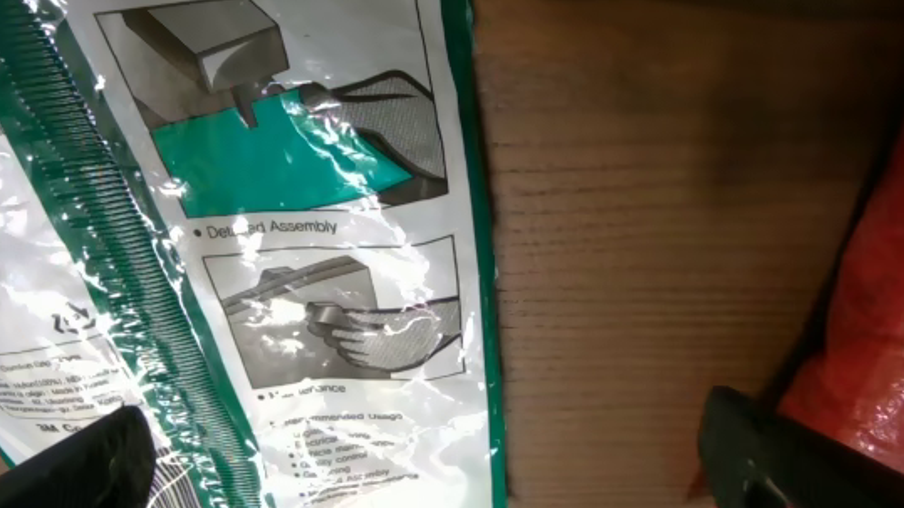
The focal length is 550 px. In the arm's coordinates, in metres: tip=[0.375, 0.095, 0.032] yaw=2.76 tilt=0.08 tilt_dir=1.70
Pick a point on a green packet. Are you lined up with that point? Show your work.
Green packet: at (185, 181)
Where the gripper would land: (407, 339)
Offset right in the image ≈ -0.040 m
Offset up in the image ≈ 0.039 m
Image right, in the arm's axes = (cos(yaw), sin(yaw)) = (cos(2.76), sin(2.76)) = (-0.928, 0.372)
Image up, in the arm's axes = (-sin(yaw), cos(yaw)) = (-0.372, -0.928)
Move = offset right × image right + offset up × image up = -0.040 × (-0.928, 0.372) + 0.039 × (-0.372, -0.928) = (0.023, -0.051) m
New position = tip + move = (0.375, 0.095) + (0.023, -0.051) = (0.398, 0.044) m
Distance to move = √(0.023² + (-0.051)²) = 0.056 m
Lined up (within 0.02 m)? 0.056 ≥ 0.02, so no
